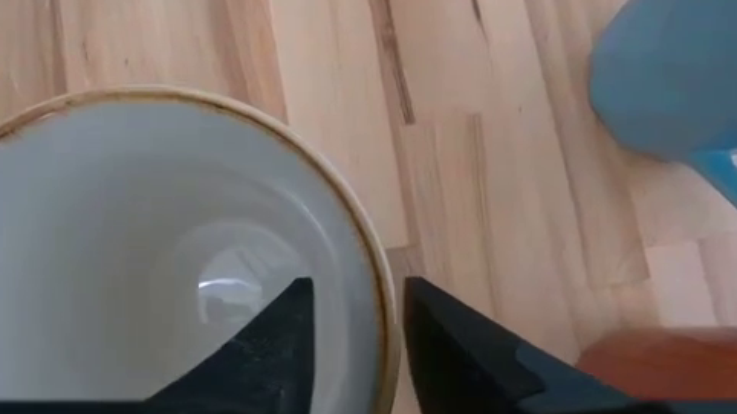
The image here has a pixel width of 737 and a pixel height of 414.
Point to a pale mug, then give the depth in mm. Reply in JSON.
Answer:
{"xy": [123, 284], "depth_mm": 134}

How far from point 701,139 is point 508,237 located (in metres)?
0.075

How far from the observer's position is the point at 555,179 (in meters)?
0.220

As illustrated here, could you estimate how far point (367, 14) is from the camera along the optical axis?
8.77 inches

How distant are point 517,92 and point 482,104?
0.017 metres

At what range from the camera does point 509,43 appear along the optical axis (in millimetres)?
226

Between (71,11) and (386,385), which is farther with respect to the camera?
(71,11)

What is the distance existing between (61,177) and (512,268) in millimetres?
171

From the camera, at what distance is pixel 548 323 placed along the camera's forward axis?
211mm

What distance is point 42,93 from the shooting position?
206 mm

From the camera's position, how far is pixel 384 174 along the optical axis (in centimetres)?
21.4

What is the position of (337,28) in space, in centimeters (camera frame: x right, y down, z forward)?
(-1.4, -8.0, 22.1)

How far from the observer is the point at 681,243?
221 millimetres

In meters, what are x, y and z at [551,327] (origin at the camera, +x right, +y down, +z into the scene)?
(0.075, 0.050, 0.211)

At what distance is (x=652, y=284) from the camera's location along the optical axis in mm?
217

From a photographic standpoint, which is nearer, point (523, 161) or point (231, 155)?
point (231, 155)

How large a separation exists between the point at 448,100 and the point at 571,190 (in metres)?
0.065

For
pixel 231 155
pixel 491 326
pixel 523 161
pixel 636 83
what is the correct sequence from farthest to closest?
pixel 523 161
pixel 636 83
pixel 231 155
pixel 491 326
